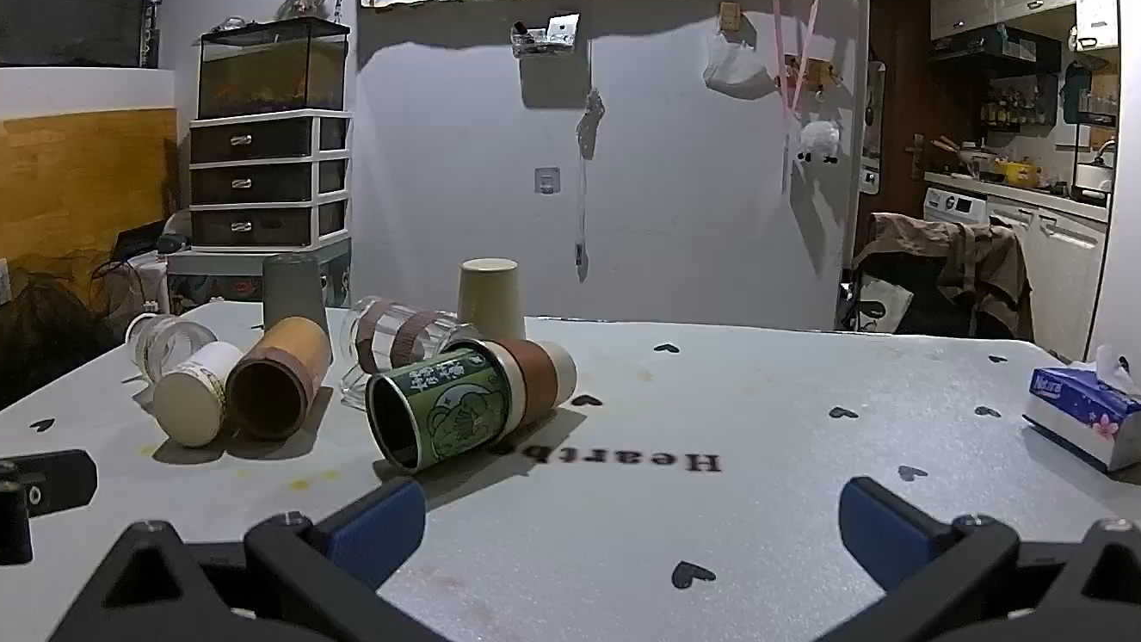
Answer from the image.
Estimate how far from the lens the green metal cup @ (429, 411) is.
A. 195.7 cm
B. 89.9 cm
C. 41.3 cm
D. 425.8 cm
C.
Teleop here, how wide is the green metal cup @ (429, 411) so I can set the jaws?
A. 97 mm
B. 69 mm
B.
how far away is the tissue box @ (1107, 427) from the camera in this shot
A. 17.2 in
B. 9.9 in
A.
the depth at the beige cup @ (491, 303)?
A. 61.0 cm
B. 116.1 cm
A.
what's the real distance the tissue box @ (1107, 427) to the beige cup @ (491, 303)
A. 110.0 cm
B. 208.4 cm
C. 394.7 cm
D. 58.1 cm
D.
